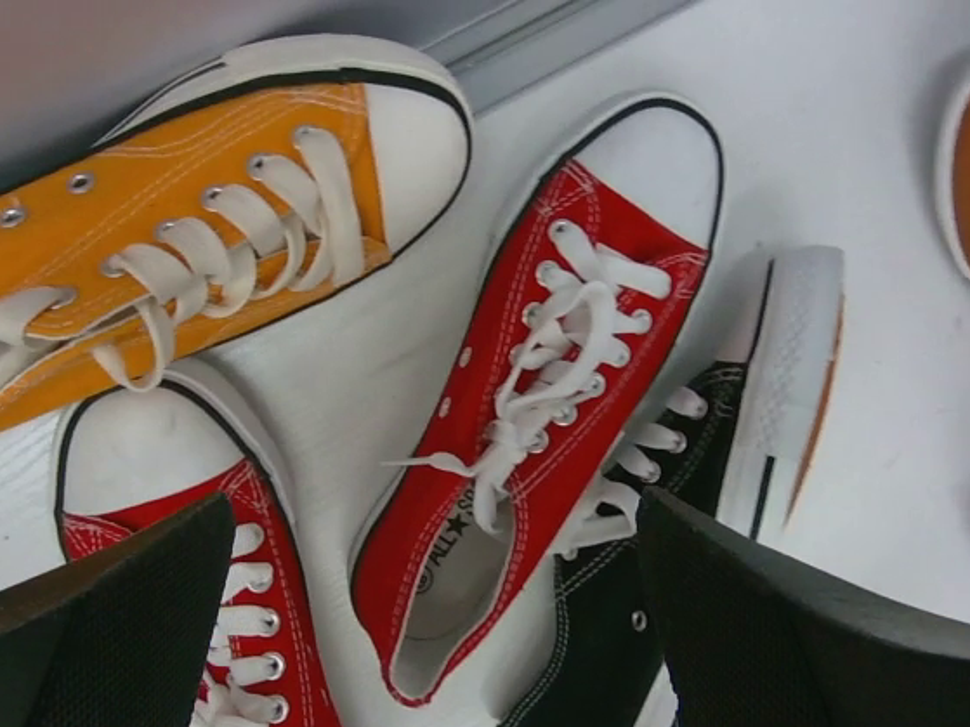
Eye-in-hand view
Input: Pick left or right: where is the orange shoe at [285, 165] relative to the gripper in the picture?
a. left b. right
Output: a
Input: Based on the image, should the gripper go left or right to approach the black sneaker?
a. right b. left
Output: a
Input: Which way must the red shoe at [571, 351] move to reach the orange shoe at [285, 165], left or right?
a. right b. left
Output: b
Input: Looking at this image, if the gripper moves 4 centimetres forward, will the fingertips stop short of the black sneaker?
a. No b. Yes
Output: b
